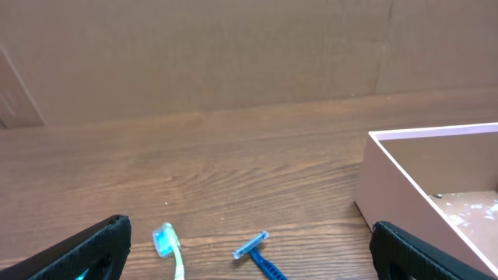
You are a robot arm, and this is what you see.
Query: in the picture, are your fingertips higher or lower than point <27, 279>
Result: higher
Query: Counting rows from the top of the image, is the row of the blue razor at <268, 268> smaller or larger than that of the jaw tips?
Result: larger
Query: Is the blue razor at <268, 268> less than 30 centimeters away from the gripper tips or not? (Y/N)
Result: Y
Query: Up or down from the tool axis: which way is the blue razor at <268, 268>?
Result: down
